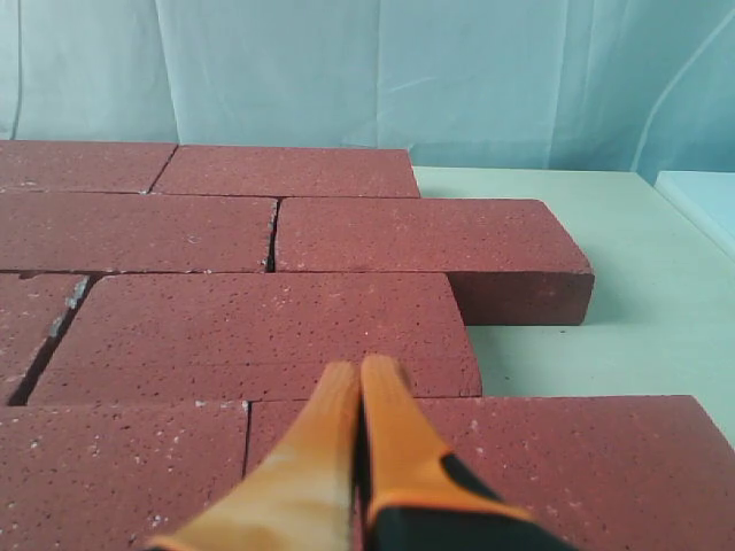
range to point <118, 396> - 29.2 cm.
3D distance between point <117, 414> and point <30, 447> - 3.8 cm.
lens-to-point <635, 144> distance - 73.0 cm.
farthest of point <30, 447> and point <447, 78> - Point <447, 78>.
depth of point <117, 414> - 27.9 cm.
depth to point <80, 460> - 25.7 cm.
